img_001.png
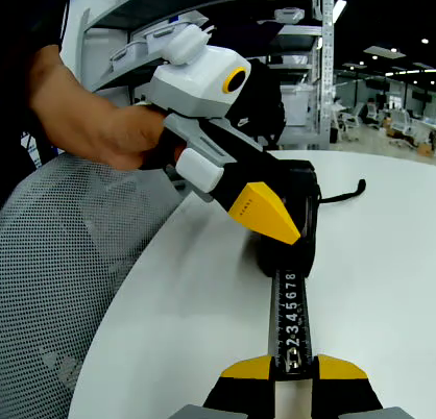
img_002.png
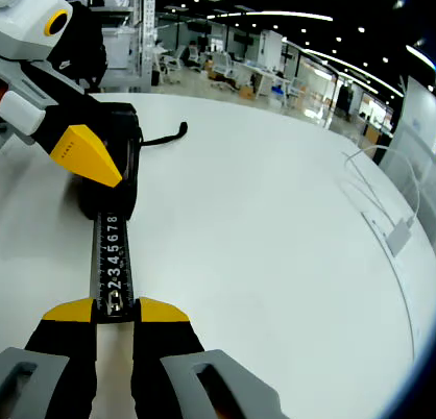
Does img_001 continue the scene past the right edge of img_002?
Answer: no
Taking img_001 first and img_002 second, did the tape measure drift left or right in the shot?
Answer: left
